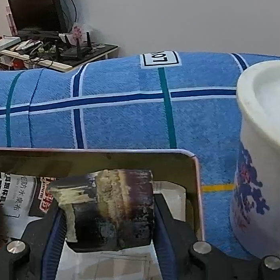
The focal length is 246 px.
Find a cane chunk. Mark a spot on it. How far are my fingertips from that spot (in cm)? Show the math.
Where the fingertips would meet: at (108, 204), depth: about 12.9 cm
Cane chunk: at (110, 207), depth: about 9.6 cm
Ahead = object depth - fingertip depth = 9.6 - 12.9 = -3.3 cm
Right of the fingertips: about 0.1 cm
Down from the fingertips: about -0.8 cm
Straight-line distance = sqrt(ahead^2 + right^2 + down^2) = sqrt((-3.3)^2 + 0.1^2 + (-0.8)^2) = 3.4 cm
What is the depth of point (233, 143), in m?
0.18
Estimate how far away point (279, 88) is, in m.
0.11
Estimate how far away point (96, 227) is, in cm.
9.4
